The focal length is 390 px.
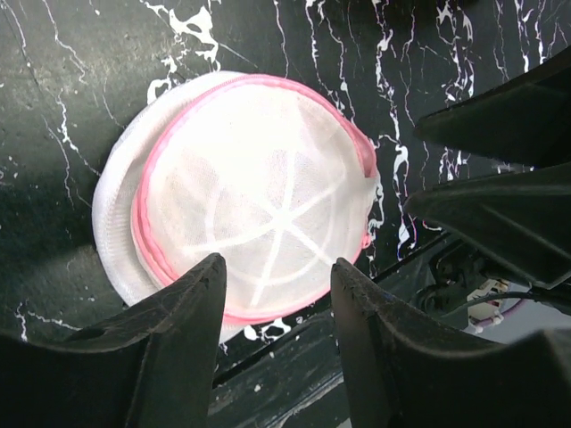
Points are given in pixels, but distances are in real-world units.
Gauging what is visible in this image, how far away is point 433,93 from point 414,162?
0.225 ft

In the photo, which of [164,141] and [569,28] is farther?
[569,28]

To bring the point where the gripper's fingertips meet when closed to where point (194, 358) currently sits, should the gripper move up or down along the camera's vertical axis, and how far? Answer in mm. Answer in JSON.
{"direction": "down", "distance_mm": 17}

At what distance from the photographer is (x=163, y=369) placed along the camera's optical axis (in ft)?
0.23

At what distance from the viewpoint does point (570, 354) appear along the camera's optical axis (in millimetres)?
32

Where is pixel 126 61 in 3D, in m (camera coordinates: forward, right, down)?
(0.227, -0.094, -0.090)

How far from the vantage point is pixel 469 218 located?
7.56 inches

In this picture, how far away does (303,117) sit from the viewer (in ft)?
0.75

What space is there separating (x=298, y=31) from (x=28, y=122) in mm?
188

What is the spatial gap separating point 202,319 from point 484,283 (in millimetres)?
444

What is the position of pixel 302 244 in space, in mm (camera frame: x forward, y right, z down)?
(243, 10, 19)

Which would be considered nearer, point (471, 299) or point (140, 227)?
point (140, 227)

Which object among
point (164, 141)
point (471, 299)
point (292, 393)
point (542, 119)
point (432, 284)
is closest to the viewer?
point (164, 141)

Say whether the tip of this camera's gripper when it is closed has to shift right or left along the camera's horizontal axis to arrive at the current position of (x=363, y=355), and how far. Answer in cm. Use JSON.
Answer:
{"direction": "right", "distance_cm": 2.1}

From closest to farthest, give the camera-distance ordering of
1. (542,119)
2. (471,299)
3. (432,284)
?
(542,119)
(432,284)
(471,299)

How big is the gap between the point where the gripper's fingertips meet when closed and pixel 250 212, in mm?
72

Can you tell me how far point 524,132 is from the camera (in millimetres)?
220

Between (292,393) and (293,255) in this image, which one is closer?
(293,255)

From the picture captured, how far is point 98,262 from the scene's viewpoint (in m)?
0.24

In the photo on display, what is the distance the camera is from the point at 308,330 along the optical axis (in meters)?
0.34

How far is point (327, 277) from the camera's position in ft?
0.89

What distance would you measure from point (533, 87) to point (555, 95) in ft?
0.04

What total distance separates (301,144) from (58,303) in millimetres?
174

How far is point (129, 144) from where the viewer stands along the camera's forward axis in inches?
7.78

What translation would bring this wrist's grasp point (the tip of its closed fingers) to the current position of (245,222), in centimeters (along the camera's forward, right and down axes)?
(6.8, -1.9, -1.4)

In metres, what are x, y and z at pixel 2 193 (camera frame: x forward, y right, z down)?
(0.205, -0.153, -0.011)

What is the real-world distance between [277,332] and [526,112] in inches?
9.15
